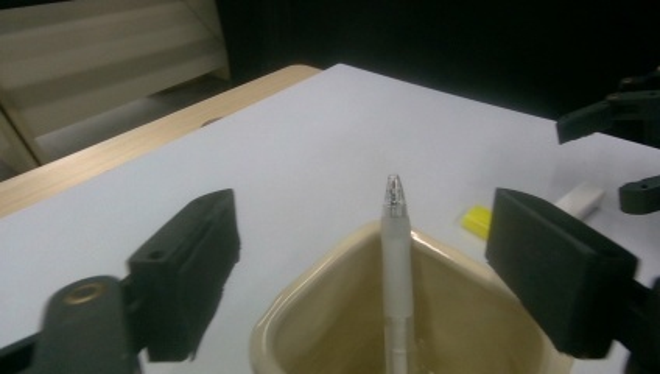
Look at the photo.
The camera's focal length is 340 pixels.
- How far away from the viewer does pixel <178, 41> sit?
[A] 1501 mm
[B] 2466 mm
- A
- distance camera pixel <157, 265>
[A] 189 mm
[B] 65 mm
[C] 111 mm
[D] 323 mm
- B
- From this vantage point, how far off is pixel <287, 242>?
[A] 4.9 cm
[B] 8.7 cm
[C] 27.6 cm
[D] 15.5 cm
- C
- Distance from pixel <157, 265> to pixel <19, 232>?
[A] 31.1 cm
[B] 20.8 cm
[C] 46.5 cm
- A
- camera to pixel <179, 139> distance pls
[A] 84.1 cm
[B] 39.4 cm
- B
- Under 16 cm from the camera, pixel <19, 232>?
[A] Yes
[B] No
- B
